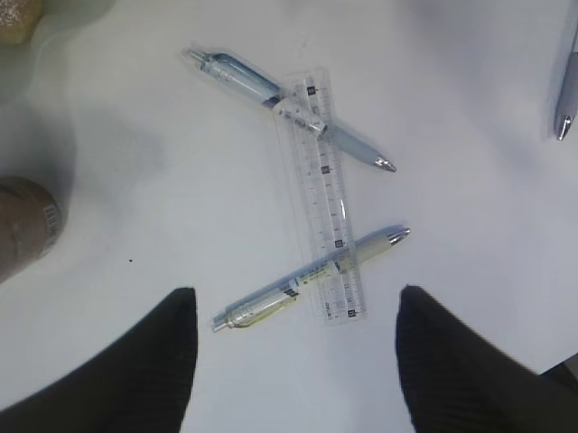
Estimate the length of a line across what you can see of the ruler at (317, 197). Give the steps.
True span ~ 17.0 cm
Edge pixels: (298, 74), (338, 323)
Span in the image = sqrt((338 - 298)**2 + (323 - 74)**2) = 252 px
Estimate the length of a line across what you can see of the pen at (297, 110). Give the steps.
True span ~ 15.0 cm
Edge pixels: (189, 47), (396, 168)
Span in the image = sqrt((396 - 189)**2 + (168 - 47)**2) = 240 px
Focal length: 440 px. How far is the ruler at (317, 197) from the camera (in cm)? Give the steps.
Depth = focal length * true span / span in the image = 440 * 17.0 / 252 = 29.7 cm
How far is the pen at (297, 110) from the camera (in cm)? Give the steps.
Depth = focal length * true span / span in the image = 440 * 15.0 / 240 = 27.5 cm
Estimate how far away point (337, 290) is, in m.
0.304
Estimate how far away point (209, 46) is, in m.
0.273
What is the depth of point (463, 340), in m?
0.089
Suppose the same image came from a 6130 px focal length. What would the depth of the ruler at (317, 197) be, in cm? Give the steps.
Depth = focal length * true span / span in the image = 6130 * 17.0 / 252 = 413.5 cm
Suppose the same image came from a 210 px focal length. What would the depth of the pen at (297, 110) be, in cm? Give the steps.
Depth = focal length * true span / span in the image = 210 * 15.0 / 240 = 13.1 cm
